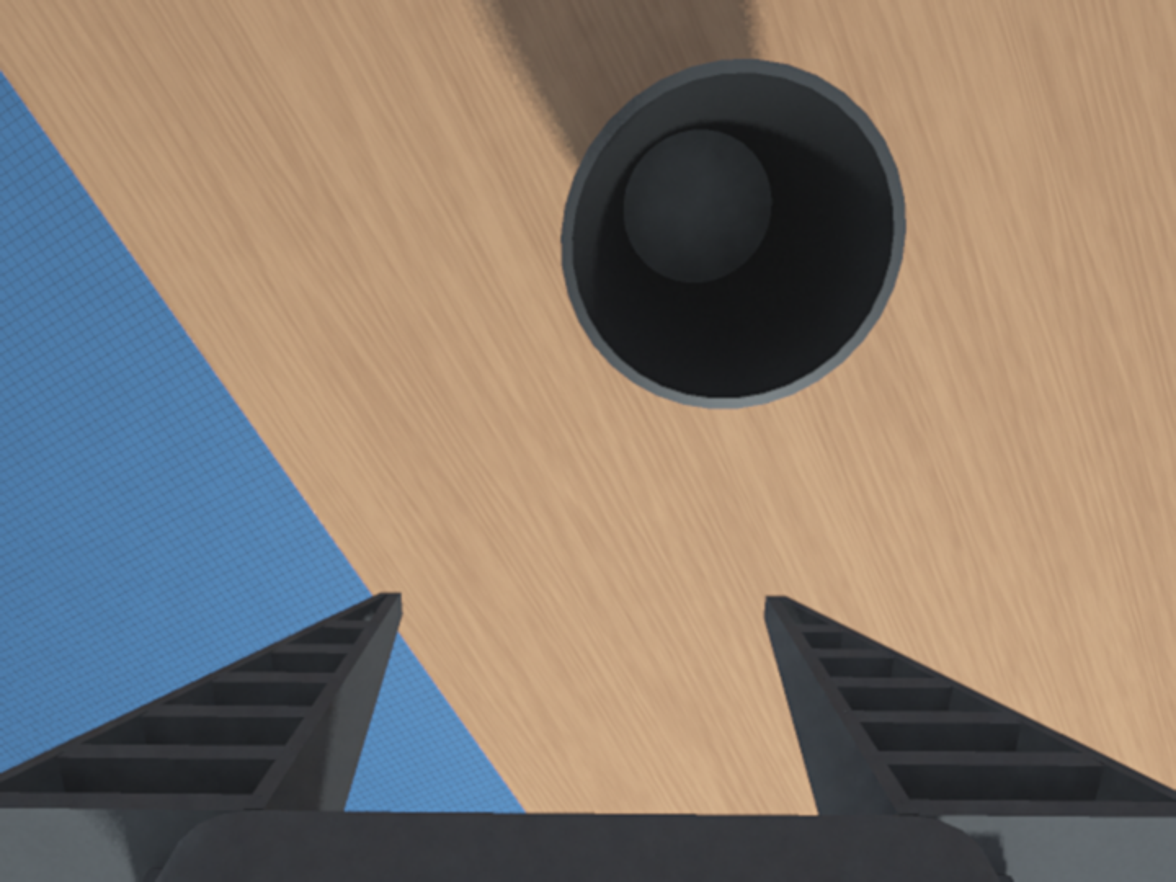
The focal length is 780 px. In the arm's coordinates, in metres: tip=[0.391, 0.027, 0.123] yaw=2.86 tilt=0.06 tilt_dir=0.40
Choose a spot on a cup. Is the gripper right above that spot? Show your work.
Cup: pixel (734, 234)
Going straight down, the gripper lands at: (606, 331)
Offset right in the image ≈ 0.048 m
Offset up in the image ≈ 0.040 m
Image right, in the arm's axes = (cos(yaw), sin(yaw)) = (cos(2.86), sin(2.86)) = (-0.961, 0.278)
Image up, in the arm's axes = (-sin(yaw), cos(yaw)) = (-0.278, -0.961)
Move = offset right · image right + offset up · image up = 0.048 · (-0.961, 0.278) + 0.040 · (-0.278, -0.961) = (-0.057, -0.025) m
New position = tip + move = (0.391, 0.027) + (-0.057, -0.025) = (0.334, 0.002) m
Distance to move = √((-0.057)² + (-0.025)²) = 0.062 m
Lined up (within 0.02 m)? 0.062 ≥ 0.02, so no
